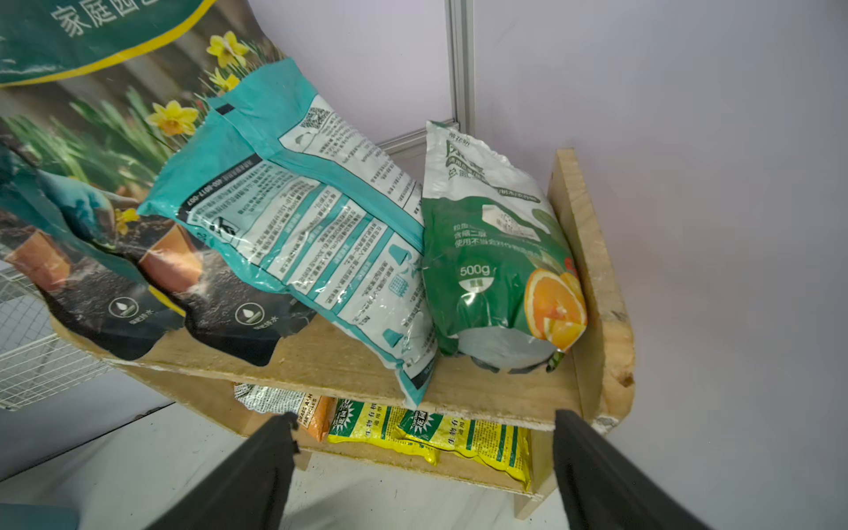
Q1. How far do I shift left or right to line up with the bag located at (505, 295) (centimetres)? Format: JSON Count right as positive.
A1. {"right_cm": 3.9}

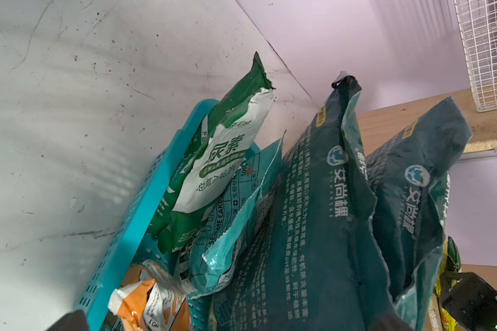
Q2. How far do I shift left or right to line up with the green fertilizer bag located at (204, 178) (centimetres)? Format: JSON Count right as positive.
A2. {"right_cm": -2.6}

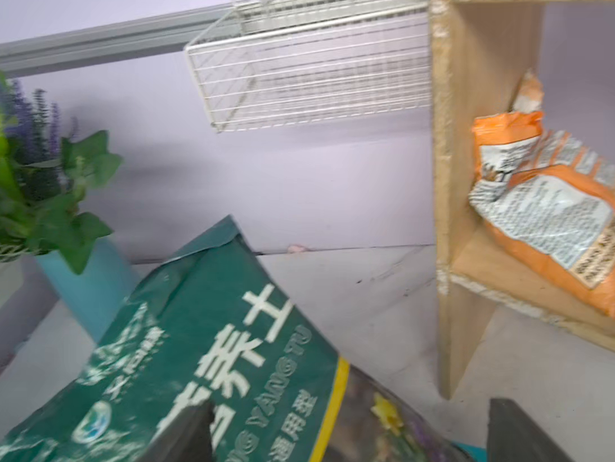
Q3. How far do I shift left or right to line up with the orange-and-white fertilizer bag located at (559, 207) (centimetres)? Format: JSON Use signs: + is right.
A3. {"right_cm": 16.2}

